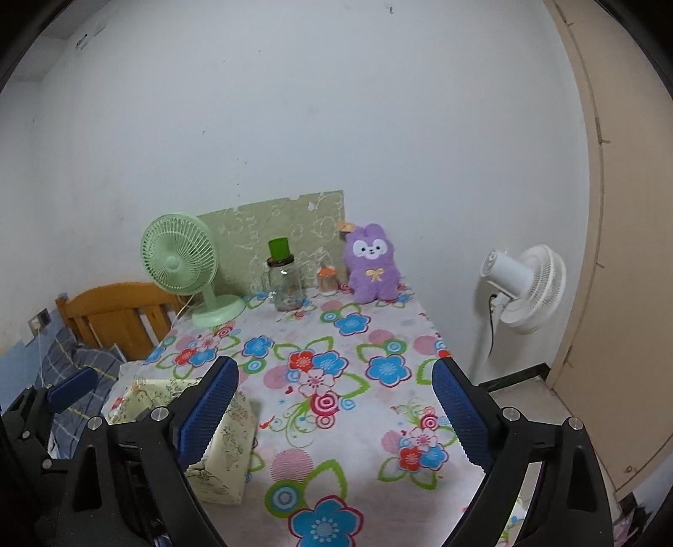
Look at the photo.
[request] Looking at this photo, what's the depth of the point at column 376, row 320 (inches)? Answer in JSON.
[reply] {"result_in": 23.4}
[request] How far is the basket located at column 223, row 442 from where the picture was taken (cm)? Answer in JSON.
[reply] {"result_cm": 23.6}
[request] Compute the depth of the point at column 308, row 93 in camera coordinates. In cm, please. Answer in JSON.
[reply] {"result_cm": 57.6}
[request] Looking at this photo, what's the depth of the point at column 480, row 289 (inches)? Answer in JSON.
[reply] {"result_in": 33.0}
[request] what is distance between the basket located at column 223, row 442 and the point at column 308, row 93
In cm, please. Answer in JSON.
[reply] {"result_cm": 80.0}
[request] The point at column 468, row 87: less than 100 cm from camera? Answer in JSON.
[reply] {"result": true}
